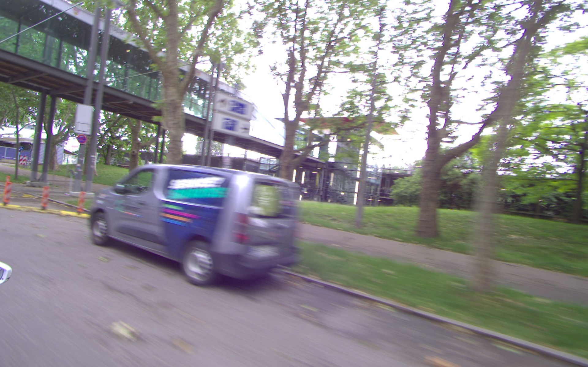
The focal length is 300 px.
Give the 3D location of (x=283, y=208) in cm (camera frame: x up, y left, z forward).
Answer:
(-26, 20, 498)

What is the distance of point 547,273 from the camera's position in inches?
344

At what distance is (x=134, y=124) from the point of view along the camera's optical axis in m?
28.4

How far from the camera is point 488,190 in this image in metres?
5.36

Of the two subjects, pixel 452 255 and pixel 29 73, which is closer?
pixel 452 255

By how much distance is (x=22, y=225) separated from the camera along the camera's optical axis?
22.9 feet

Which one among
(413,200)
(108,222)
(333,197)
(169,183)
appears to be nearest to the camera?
(169,183)

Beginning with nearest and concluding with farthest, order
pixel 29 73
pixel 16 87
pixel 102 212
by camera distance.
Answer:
pixel 102 212
pixel 29 73
pixel 16 87

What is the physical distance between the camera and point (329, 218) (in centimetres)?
1622

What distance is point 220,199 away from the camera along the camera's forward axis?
179 inches

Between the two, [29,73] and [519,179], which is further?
[519,179]

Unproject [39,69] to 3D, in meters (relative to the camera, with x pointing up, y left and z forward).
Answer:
(4.66, 10.14, 12.00)

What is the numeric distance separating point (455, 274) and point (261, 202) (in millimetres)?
5662

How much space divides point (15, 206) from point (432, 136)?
47.1ft

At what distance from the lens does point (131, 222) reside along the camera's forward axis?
5498 millimetres

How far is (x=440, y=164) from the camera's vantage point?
39.3 feet

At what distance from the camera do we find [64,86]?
14802mm

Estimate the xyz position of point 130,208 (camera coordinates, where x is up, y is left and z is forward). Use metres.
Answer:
(-0.30, 3.00, 5.52)

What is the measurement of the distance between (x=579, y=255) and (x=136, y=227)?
1480 cm

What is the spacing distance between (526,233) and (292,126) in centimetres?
1212

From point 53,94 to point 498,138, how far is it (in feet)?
65.5

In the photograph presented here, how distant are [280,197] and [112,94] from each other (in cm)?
1325

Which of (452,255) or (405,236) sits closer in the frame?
(452,255)
